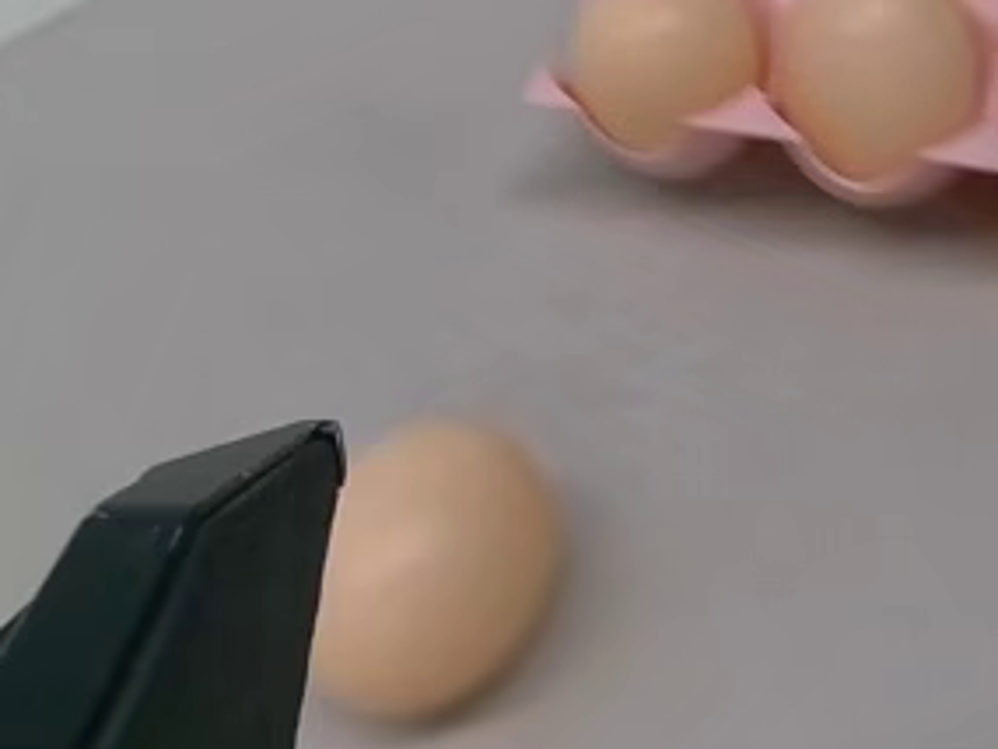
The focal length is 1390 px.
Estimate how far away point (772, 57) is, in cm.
26.2
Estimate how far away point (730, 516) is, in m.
0.22
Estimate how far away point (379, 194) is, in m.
0.28
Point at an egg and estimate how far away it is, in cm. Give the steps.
Pixel: (442, 561)
Endpoints: (415, 718), (470, 425)
Apparent size = sqrt((470 - 415)**2 + (718 - 425)**2) = 298 px
Physical size ~ 4.2 cm
Distance = focal length * physical size / apparent size = 1390 * 4.2 / 298 = 19.6 cm
